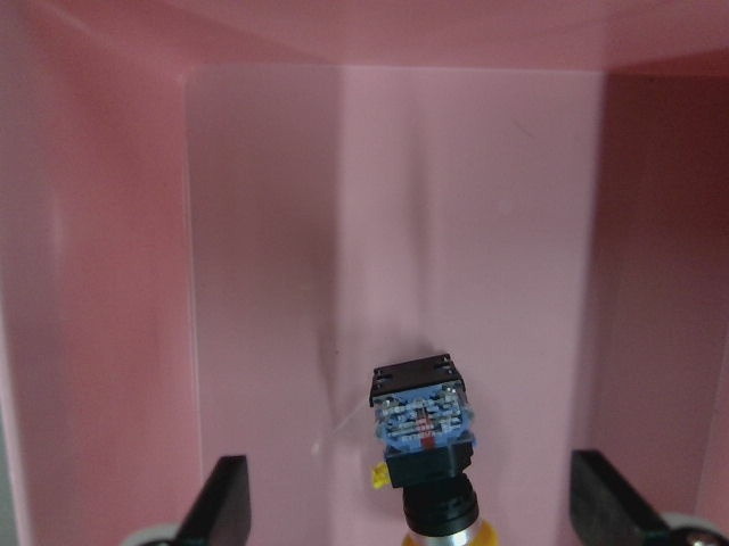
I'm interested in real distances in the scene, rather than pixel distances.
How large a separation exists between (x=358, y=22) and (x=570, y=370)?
158mm

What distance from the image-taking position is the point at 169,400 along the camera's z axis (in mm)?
201

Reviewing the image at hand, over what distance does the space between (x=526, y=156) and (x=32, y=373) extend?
17.4cm

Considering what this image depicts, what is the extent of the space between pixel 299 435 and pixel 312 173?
110 millimetres

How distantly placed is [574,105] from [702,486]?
17.3cm

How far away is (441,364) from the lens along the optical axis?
209 mm

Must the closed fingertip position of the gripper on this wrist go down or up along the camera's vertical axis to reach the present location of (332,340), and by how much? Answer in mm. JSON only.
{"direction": "up", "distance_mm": 31}

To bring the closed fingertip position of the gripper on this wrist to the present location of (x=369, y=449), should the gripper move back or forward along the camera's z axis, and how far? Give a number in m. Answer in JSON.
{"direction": "forward", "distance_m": 0.067}

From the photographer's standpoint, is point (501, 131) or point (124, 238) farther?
point (501, 131)

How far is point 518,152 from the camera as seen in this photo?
0.201 metres

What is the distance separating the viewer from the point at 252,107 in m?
0.197

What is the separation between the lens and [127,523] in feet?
0.565

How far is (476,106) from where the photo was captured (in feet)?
0.648

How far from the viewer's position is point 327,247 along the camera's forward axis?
0.686 ft

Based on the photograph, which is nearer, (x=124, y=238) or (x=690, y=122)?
(x=124, y=238)

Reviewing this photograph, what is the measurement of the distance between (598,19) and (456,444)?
0.144 meters

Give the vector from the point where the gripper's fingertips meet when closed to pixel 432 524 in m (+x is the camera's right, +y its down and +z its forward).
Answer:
(0.013, 0.036, 0.037)

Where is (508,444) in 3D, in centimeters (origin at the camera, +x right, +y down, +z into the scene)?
(6.1, 7.3, 22.6)

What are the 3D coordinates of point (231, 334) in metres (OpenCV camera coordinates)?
(-0.055, 0.025, 0.216)

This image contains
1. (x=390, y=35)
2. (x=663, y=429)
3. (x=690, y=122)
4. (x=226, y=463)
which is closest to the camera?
(x=226, y=463)

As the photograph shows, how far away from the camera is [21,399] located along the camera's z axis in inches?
4.75

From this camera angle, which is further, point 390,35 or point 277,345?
point 277,345

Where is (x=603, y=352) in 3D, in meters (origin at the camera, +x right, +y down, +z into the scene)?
(0.098, 0.032, 0.217)

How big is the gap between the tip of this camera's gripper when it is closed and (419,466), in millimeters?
37

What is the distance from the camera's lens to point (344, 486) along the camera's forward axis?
231 mm

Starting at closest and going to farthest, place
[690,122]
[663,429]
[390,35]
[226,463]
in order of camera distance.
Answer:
[226,463] → [390,35] → [690,122] → [663,429]

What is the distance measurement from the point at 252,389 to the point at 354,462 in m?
0.055
